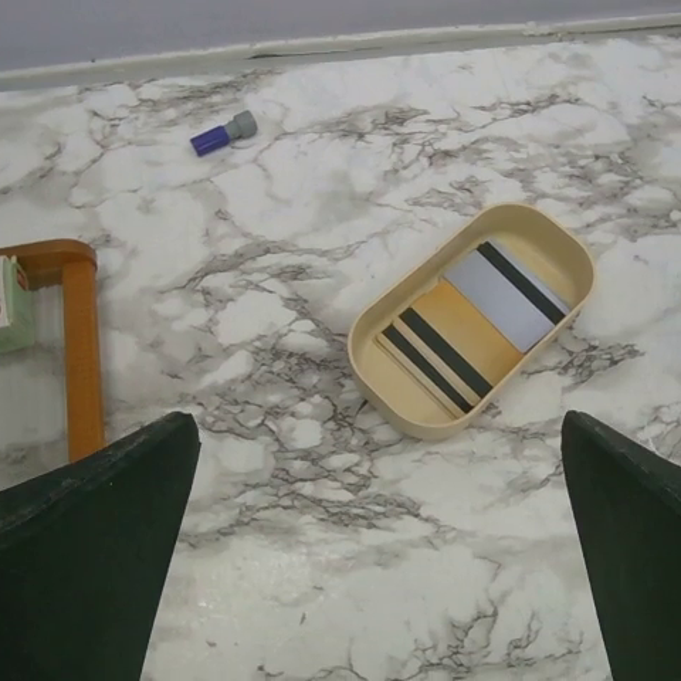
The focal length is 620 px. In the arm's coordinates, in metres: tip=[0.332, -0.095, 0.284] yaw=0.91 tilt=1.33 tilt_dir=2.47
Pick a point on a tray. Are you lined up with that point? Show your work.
Tray: pixel (389, 405)
Going straight down, the gripper lands at: (363, 564)
Error right in the picture ~ 0.013 m
Error up in the picture ~ 0.094 m
Picture right, in the arm's axes = (cos(yaw), sin(yaw)) = (cos(0.91), sin(0.91)) = (0.614, 0.790)
Picture up, in the arm's axes = (-sin(yaw), cos(yaw)) = (-0.790, 0.614)
Move = error right * picture right + error up * picture up = 0.013 * (0.614, 0.790) + 0.094 * (-0.790, 0.614) = (-0.066, 0.068) m
Target = tip + move = (0.332, -0.095) + (-0.066, 0.068) = (0.266, -0.027) m
Length of the move = sqrt((-0.066)**2 + 0.068**2) = 0.095 m
Lined up (within 0.02 m)? 0.095 >= 0.02, so no
